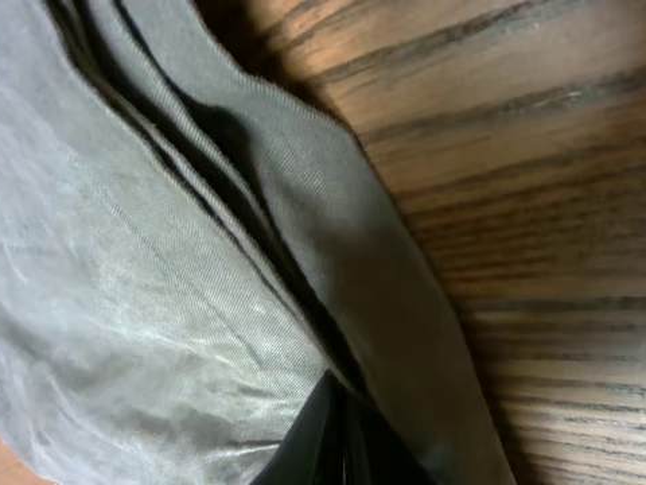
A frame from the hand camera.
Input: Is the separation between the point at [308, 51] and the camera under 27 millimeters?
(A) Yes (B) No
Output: B
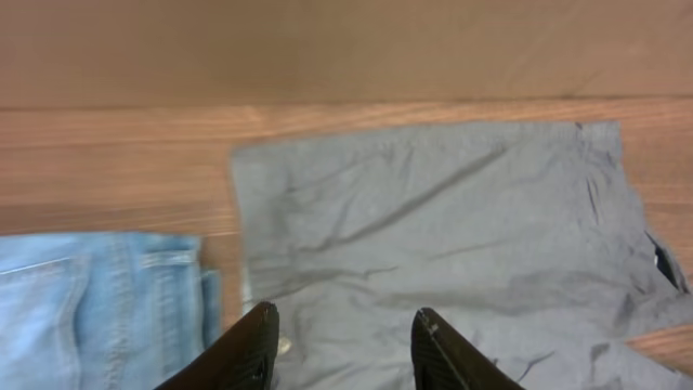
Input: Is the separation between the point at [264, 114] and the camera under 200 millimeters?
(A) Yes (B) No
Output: B
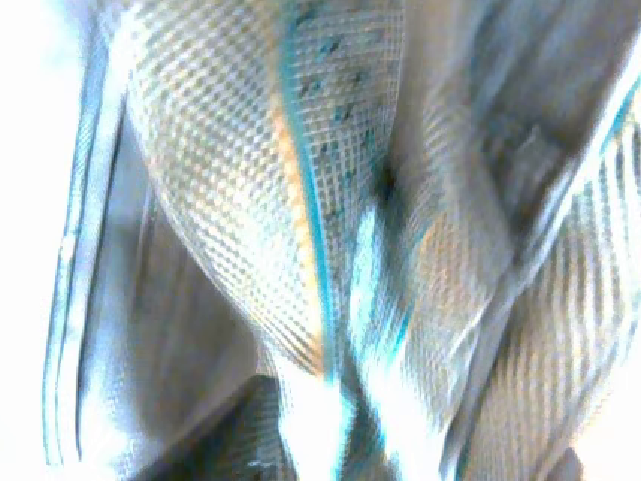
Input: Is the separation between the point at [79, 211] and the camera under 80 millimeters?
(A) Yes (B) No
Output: B
